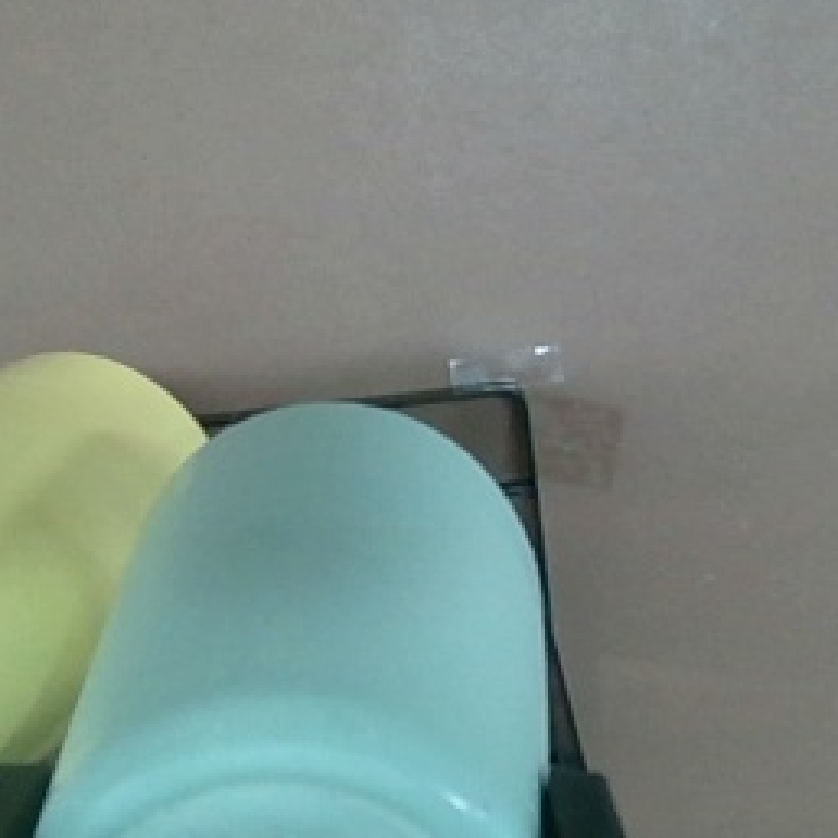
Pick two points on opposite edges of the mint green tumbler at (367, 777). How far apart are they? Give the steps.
Actual span: about 5.3 cm
Endpoints: (57, 777), (546, 777)
Span in the image = 546 - 57 = 489 px
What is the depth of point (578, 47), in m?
0.33
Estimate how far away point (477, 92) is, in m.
0.34
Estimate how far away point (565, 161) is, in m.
0.34
